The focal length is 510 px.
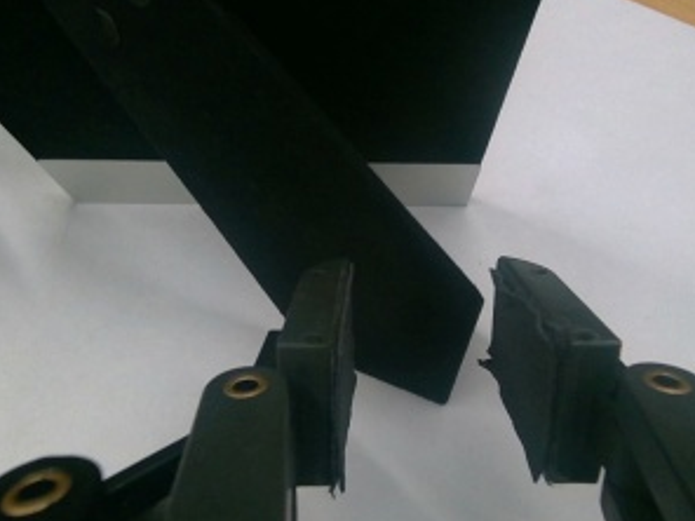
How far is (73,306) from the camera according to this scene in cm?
17.9

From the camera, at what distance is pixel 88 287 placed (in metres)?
0.183

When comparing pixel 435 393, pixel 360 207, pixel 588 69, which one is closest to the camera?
pixel 360 207

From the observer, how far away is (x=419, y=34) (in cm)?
13.8

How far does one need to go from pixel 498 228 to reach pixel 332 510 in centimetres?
11.9

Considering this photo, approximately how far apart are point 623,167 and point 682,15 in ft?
0.643

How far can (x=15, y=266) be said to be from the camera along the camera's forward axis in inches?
7.44

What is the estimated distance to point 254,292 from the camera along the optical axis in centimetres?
18.2

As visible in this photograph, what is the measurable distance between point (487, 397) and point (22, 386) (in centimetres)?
14.3

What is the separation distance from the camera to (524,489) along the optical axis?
0.459 feet

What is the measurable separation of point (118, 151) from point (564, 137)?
0.621 feet

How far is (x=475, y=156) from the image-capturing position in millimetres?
179

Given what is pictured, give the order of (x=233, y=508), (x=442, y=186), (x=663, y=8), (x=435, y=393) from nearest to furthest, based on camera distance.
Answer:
(x=233, y=508), (x=435, y=393), (x=442, y=186), (x=663, y=8)

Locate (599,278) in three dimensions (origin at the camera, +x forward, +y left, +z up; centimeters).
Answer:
(18.4, -9.4, -0.7)

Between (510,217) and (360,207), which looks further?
(510,217)

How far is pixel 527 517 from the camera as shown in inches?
5.34

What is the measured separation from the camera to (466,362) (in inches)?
6.44

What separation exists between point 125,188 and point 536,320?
172 millimetres

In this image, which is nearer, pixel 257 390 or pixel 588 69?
pixel 257 390

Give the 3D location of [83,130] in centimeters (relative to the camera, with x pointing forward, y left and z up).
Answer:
(17.6, 8.8, 4.4)

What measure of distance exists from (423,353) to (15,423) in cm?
12.1

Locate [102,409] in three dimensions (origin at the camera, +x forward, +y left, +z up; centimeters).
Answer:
(15.6, 7.3, -4.5)

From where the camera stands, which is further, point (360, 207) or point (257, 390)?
point (360, 207)
